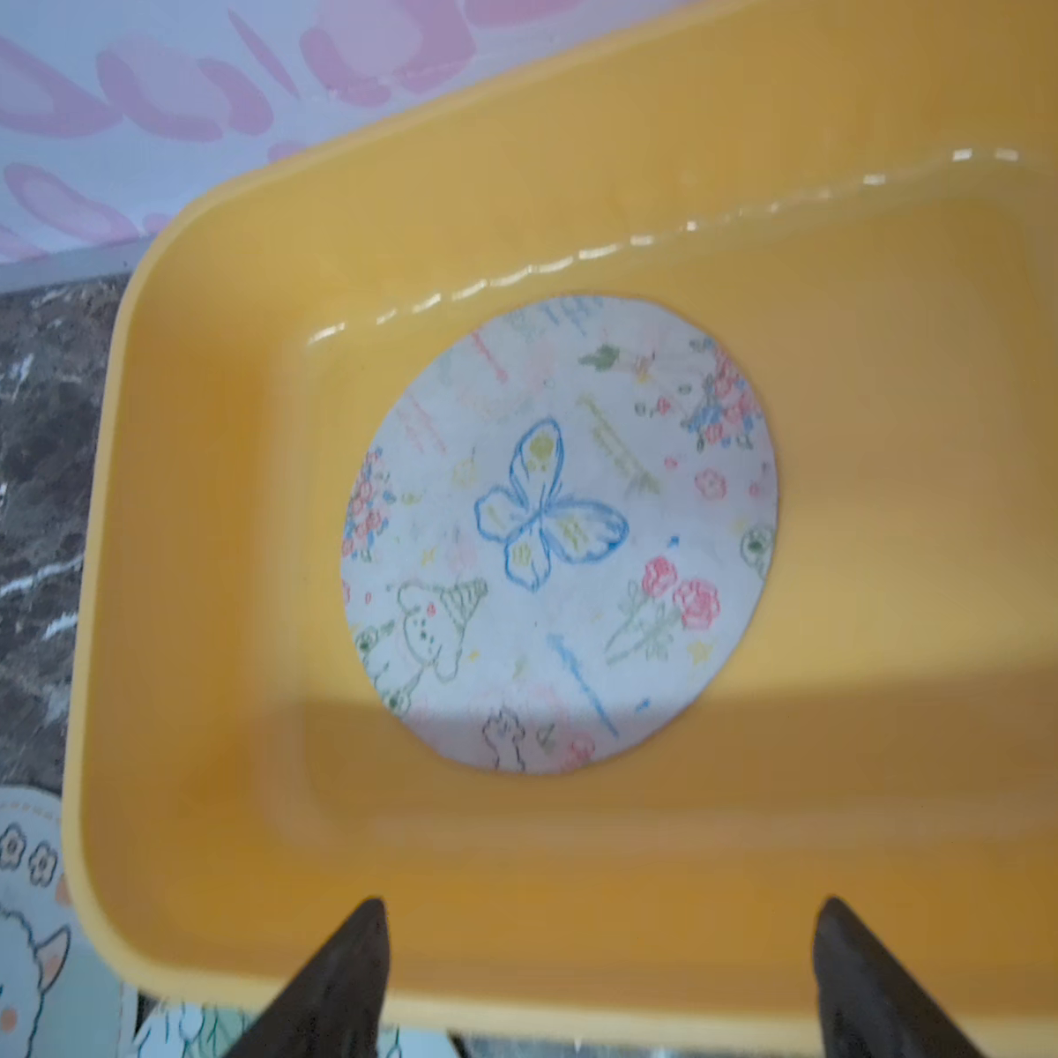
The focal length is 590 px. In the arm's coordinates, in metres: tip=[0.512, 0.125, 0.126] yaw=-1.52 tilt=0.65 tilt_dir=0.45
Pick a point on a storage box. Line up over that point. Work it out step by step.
Storage box: pixel (97, 641)
Spot straight below the gripper: (701, 736)
Gap right in the picture ≈ -0.188 m
Gap up in the picture ≈ 0.029 m
Picture right, in the arm's axes = (cos(yaw), sin(yaw)) = (cos(-1.52), sin(-1.52)) = (0.051, -0.999)
Picture up, in the arm's axes = (-sin(yaw), cos(yaw)) = (0.999, 0.051)
Move = gap right * picture right + gap up * picture up = -0.188 * (0.051, -0.999) + 0.029 * (0.999, 0.051) = (0.019, 0.189) m
New position = tip + move = (0.512, 0.125) + (0.019, 0.189) = (0.531, 0.314) m
Length of the move = sqrt(0.019^2 + 0.189^2) = 0.190 m
Lined up before moving (within 0.02 m)? 0.190 >= 0.02, so no
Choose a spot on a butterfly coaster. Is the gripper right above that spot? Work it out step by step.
Butterfly coaster: pixel (560, 531)
Spot straight below the gripper: (701, 736)
Gap right in the picture ≈ -0.049 m
Gap up in the picture ≈ 0.065 m
Picture right, in the arm's axes = (cos(yaw), sin(yaw)) = (cos(-1.52), sin(-1.52)) = (0.051, -0.999)
Picture up, in the arm's axes = (-sin(yaw), cos(yaw)) = (0.999, 0.051)
Move = gap right * picture right + gap up * picture up = -0.049 * (0.051, -0.999) + 0.065 * (0.999, 0.051) = (0.062, 0.052) m
New position = tip + move = (0.512, 0.125) + (0.062, 0.052) = (0.574, 0.177) m
Length of the move = sqrt(0.062^2 + 0.052^2) = 0.081 m
Lined up (within 0.02 m)? 0.081 >= 0.02, so no
